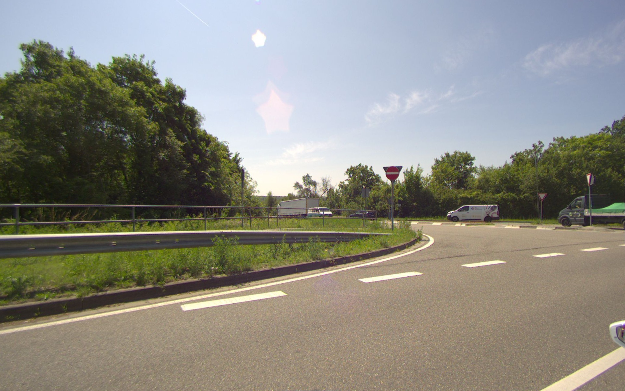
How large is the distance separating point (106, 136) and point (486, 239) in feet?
70.8

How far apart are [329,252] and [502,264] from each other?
3992 millimetres

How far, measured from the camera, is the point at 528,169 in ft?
134

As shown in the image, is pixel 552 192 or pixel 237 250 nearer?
pixel 237 250

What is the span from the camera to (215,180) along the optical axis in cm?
2534

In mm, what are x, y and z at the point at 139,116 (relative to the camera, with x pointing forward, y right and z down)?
(21471, -11742, -5222)

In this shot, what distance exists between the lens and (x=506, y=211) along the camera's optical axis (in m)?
40.2

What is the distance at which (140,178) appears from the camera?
77.8ft

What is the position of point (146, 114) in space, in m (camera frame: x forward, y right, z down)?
(23.00, -12.06, -5.75)

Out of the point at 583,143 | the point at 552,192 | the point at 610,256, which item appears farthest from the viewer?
the point at 583,143

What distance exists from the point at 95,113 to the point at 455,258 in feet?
66.8

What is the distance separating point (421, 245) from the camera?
10.2 m

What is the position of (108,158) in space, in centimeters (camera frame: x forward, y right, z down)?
(1894, -1220, -225)

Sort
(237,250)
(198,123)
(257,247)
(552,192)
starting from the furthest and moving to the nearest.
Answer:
1. (552,192)
2. (198,123)
3. (257,247)
4. (237,250)

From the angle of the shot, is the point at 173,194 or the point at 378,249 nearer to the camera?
the point at 378,249

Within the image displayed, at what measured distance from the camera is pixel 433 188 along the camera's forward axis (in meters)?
45.5

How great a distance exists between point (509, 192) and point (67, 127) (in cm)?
4434

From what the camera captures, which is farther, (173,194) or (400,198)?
(400,198)

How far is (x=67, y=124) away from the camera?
685 inches

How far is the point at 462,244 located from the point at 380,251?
137 inches

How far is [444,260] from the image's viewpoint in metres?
7.65

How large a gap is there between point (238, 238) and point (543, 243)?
1034 centimetres

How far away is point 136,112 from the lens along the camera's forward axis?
2124 centimetres
